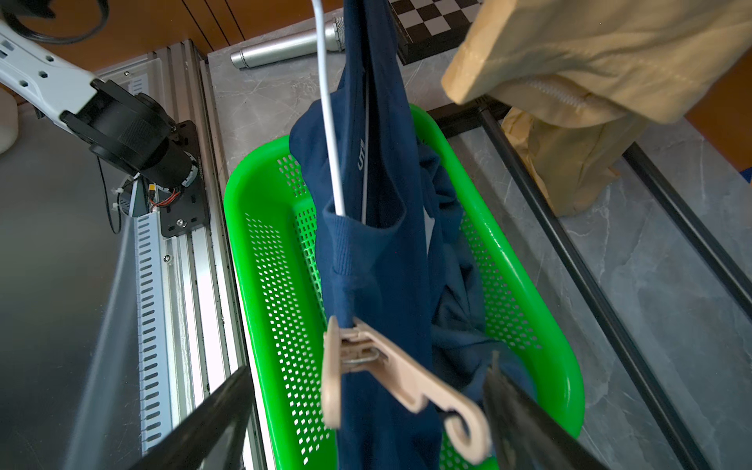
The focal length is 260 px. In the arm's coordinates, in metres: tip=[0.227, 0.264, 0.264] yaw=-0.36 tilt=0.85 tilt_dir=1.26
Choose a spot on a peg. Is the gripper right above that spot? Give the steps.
Peg: pixel (367, 353)
Going straight down, the gripper lands at: (370, 378)
Error right in the image ≈ -0.002 m
Error up in the image ≈ 0.008 m
Image right, in the arm's axes = (cos(yaw), sin(yaw)) = (cos(-0.36), sin(-0.36)) = (0.936, -0.352)
Image up, in the arm's axes = (-sin(yaw), cos(yaw)) = (0.352, 0.936)
Move = error right · image right + error up · image up = -0.002 · (0.936, -0.352) + 0.008 · (0.352, 0.936) = (0.001, 0.008) m
Goal = tip + move = (0.227, 0.264) + (0.001, 0.008) = (0.228, 0.272) m
Distance to move = √(0.001² + 0.008²) = 0.008 m
Lined up (within 0.02 m)? 0.008 < 0.02, so yes
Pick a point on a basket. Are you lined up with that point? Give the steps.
Basket: pixel (238, 203)
Going straight down, the gripper lands at: (370, 378)
Error right in the image ≈ -0.163 m
Error up in the image ≈ 0.151 m
Image right, in the arm's axes = (cos(yaw), sin(yaw)) = (cos(-0.36), sin(-0.36)) = (0.936, -0.352)
Image up, in the arm's axes = (-sin(yaw), cos(yaw)) = (0.352, 0.936)
Move = error right · image right + error up · image up = -0.163 · (0.936, -0.352) + 0.151 · (0.352, 0.936) = (-0.099, 0.199) m
Goal = tip + move = (0.227, 0.264) + (-0.099, 0.199) = (0.128, 0.463) m
Distance to move = √((-0.099)² + 0.199²) = 0.222 m
Lined up (within 0.02 m)? 0.222 ≥ 0.02, so no
